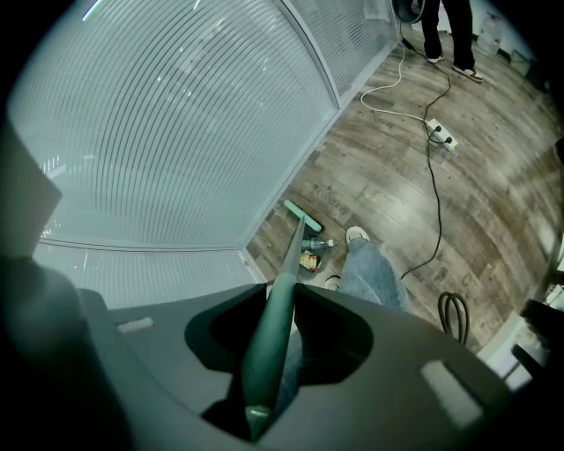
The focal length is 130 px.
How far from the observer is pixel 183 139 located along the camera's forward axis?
1.275ft

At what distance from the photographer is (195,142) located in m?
0.423

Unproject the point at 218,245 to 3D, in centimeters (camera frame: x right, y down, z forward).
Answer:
(-42.6, 17.1, 88.2)

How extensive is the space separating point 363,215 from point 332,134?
561 millimetres

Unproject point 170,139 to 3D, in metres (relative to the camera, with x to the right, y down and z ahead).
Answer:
(-0.394, -0.294, 0.357)

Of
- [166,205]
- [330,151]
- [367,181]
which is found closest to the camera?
[166,205]

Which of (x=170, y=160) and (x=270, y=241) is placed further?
(x=270, y=241)

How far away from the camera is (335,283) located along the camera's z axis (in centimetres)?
64.0

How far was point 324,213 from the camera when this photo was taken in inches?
28.63

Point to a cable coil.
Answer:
(451,310)

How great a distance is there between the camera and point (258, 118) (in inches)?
20.03

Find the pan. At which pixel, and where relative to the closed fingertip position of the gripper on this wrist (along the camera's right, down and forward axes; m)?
(310, 259), offset (0.179, 0.161, 0.612)

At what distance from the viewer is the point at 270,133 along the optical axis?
1.948 feet

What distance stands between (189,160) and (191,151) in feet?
0.135

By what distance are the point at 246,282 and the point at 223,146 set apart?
80.7 cm

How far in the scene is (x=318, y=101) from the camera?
605 millimetres

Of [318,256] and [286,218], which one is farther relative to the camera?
[286,218]

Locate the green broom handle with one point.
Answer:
(272, 330)

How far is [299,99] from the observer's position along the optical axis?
53.9 cm

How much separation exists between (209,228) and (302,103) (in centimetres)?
88.0
